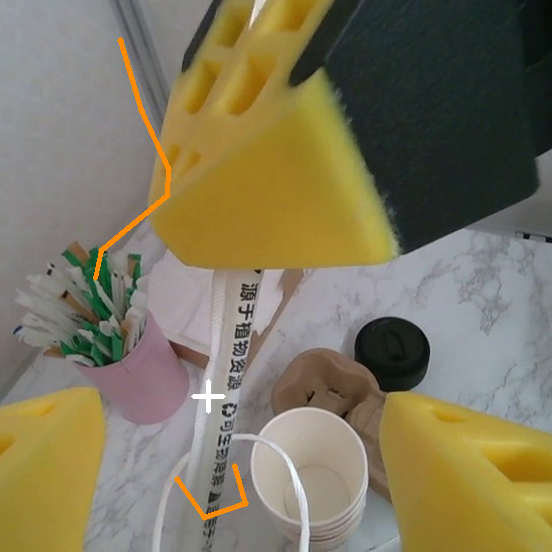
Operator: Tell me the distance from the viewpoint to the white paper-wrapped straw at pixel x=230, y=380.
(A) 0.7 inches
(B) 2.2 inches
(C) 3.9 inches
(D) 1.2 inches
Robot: (C)
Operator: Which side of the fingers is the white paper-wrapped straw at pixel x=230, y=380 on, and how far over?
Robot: left by 0.1 inches
